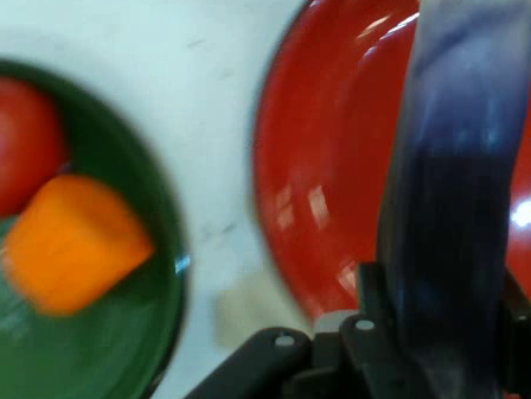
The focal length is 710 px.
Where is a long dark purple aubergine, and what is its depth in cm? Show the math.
Position in the image: (445, 210)
Edge pixels: (395, 140), (517, 153)
Size in pixels = sqrt((517 - 395)^2 + (153 - 140)^2) = 123 px
Actual size ≈ 2.5 cm
Distance = focal length * actual size / size in pixels = 710 * 2.5 / 123 = 14.4 cm
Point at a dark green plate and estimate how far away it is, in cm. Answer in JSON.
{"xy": [23, 386], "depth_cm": 38.5}
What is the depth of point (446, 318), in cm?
14.8
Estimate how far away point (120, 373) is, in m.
0.375
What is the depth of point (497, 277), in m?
0.148
